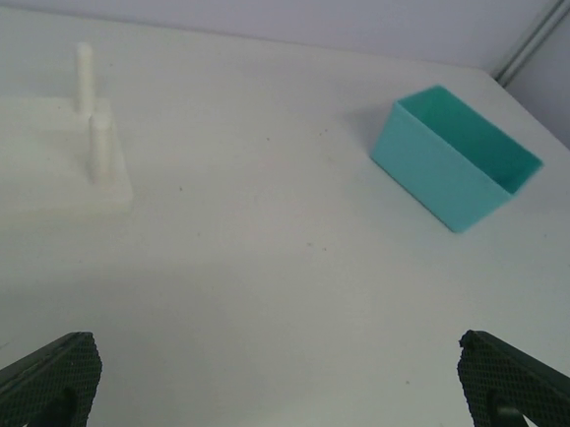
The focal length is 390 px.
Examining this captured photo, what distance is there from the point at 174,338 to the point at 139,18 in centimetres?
39.6

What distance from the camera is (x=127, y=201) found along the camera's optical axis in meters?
0.278

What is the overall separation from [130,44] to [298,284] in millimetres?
328

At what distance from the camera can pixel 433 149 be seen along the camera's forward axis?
0.378 metres

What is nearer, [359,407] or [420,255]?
[359,407]

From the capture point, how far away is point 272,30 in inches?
20.94

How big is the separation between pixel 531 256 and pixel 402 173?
166 mm

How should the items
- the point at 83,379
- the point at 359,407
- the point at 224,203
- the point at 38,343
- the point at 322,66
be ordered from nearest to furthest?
the point at 83,379, the point at 38,343, the point at 359,407, the point at 224,203, the point at 322,66

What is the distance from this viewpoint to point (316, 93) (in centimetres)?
48.6

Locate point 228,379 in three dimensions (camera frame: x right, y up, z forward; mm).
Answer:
(-34, -101, 232)

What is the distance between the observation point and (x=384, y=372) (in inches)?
10.67

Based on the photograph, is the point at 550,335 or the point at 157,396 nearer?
the point at 157,396

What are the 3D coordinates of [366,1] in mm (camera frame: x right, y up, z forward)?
(114, 297, 547)

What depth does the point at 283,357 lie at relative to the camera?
0.829 ft

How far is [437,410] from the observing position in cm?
26.6

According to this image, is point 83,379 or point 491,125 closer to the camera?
point 83,379

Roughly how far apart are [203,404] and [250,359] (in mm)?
40

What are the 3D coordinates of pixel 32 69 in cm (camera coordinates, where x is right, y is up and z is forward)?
(-23.2, 13.3, 34.7)

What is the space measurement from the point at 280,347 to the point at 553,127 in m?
0.694

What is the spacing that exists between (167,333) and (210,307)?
33mm

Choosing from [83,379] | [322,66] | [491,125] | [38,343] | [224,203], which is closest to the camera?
[83,379]

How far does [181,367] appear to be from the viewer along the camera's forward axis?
22.7 cm

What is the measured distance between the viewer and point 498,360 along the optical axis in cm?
7.9
